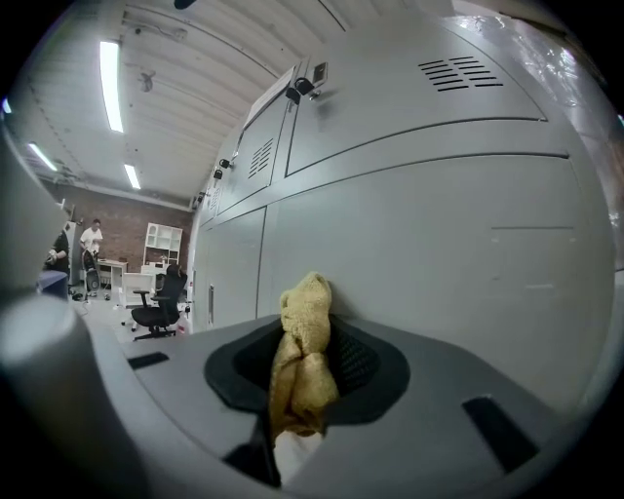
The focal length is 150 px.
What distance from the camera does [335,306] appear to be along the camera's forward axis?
4.06 inches

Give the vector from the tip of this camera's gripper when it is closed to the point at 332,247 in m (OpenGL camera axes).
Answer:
(0.023, 0.051, -0.006)

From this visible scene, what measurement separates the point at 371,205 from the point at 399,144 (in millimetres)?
52

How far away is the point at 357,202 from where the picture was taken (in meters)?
0.104

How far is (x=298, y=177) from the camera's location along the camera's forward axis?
152 millimetres

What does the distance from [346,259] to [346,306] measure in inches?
1.31

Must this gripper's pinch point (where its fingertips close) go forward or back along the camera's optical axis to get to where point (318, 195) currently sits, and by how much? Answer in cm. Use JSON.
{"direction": "forward", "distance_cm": 2.3}

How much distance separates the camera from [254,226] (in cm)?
19.7

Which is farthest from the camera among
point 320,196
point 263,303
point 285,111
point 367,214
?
point 285,111

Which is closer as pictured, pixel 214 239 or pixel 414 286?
pixel 414 286

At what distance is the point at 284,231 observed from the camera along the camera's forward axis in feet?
0.503

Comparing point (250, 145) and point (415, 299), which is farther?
point (250, 145)

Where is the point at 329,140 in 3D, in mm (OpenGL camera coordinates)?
(18, 106, -132)

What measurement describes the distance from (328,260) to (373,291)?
0.136ft

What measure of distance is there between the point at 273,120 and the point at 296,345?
351 millimetres

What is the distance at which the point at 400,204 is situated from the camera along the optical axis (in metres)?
0.084

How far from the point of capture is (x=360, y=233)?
0.100 metres

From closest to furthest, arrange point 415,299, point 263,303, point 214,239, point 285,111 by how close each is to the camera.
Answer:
point 415,299 → point 263,303 → point 285,111 → point 214,239

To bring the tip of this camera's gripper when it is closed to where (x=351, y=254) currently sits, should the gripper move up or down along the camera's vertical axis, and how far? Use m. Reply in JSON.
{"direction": "up", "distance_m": 0.046}

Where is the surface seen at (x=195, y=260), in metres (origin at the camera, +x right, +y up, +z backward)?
(-0.482, -0.068, -0.516)

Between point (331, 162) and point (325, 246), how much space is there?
78 millimetres

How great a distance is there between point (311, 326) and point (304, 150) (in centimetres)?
17.5

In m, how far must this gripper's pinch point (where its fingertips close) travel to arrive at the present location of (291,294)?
0.017

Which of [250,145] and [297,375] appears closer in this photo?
[297,375]

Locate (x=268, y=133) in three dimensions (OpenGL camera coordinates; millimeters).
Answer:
(-81, 210, -233)

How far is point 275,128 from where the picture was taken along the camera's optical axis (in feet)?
0.718

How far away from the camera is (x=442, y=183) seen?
6.8 centimetres
